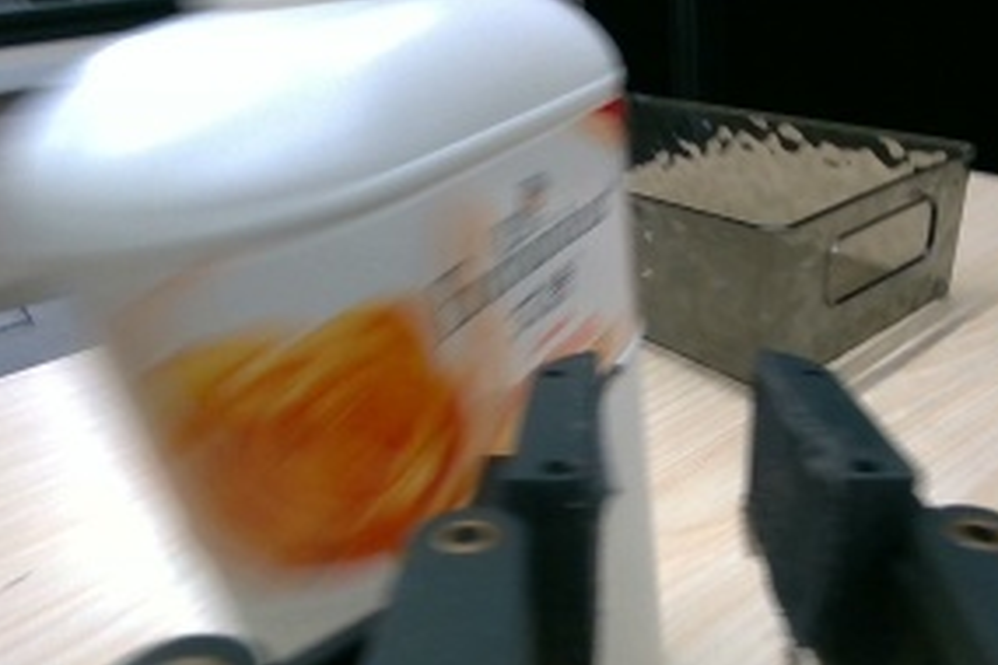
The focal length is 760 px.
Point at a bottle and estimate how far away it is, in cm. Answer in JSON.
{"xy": [309, 190], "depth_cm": 8.3}
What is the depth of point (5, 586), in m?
0.271
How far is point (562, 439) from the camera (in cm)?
8.0
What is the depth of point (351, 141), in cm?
8.6
